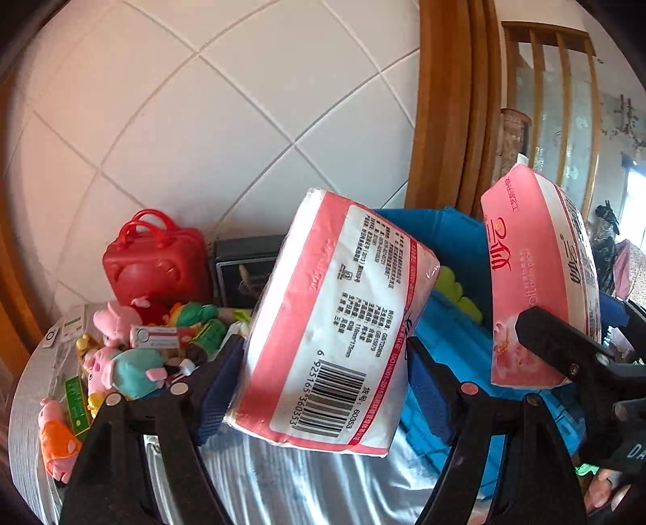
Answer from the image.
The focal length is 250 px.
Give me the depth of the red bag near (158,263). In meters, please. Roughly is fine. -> Looks like 0.48 meters.
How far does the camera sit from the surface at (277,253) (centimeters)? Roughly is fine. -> The surface at (277,253) sits about 61 centimeters away.
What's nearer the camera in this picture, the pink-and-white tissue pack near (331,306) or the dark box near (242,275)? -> The pink-and-white tissue pack is closest.
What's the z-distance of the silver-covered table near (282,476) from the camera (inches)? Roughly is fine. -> That's 12 inches.
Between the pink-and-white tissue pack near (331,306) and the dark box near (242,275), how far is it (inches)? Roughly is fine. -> I'd say 22 inches.
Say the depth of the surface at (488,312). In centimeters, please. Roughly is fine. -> Roughly 53 centimeters from the viewpoint.
